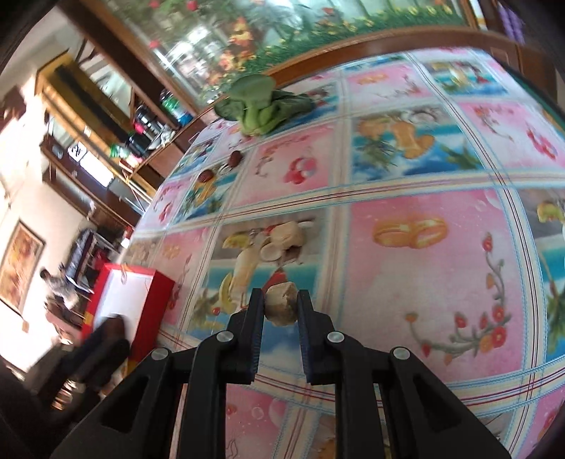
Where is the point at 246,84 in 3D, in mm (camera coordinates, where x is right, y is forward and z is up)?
(-52, 278, 244)

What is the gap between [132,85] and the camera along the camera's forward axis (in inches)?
38.60

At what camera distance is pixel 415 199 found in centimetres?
13.8

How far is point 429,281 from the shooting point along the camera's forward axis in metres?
0.106

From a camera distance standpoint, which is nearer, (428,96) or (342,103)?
(428,96)

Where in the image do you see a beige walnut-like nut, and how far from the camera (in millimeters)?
[280, 304], 113 millimeters

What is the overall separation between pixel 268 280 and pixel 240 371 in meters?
0.107

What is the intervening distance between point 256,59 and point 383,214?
49.21 inches

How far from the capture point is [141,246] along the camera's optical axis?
0.361 metres

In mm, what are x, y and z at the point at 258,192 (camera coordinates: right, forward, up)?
(-24, 244, 53)

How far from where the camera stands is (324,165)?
210mm

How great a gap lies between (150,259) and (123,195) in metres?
4.130

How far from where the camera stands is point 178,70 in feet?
3.206

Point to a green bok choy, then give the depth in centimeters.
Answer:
(259, 104), 28.8 centimeters

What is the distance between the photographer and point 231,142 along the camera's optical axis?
402mm

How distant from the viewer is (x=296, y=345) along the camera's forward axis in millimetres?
130

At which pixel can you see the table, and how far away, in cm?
(423, 282), 10.8 cm

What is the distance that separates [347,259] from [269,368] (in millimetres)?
92

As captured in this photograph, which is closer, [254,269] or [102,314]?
[254,269]

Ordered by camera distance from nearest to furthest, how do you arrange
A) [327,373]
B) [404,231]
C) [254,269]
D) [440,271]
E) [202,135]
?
[327,373] < [440,271] < [404,231] < [254,269] < [202,135]
